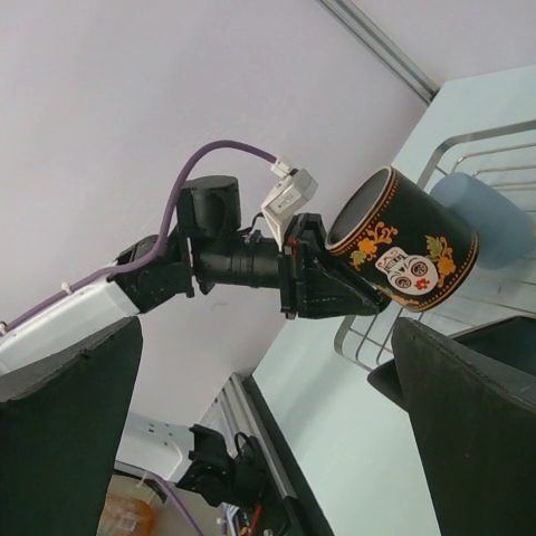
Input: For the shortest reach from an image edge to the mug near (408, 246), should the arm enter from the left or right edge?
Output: right
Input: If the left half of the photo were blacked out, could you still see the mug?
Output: yes
